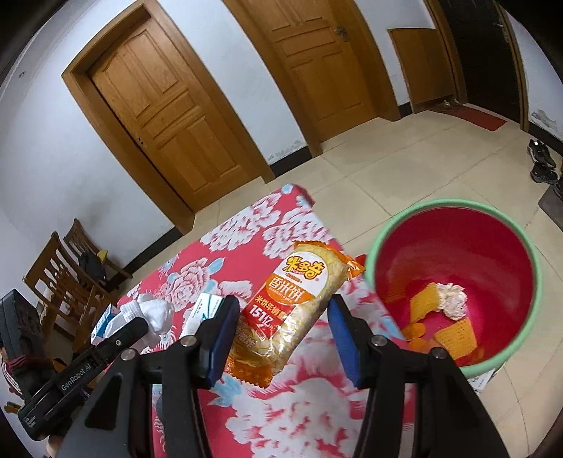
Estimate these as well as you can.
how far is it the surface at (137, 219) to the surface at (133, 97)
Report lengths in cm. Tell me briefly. Somewhere around 112.3 centimetres.
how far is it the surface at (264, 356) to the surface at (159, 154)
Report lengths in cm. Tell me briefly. Somewhere around 204.2 centimetres.
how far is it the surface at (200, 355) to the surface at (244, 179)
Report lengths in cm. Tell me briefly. Somewhere around 194.9 centimetres.
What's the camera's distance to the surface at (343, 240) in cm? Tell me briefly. 100.4 centimetres from the camera.
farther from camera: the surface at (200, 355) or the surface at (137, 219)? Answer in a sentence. The surface at (137, 219) is further.
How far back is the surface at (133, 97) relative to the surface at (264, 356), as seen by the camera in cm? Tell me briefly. 107.6 centimetres behind.
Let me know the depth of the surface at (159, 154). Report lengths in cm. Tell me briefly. 159.5 centimetres from the camera.
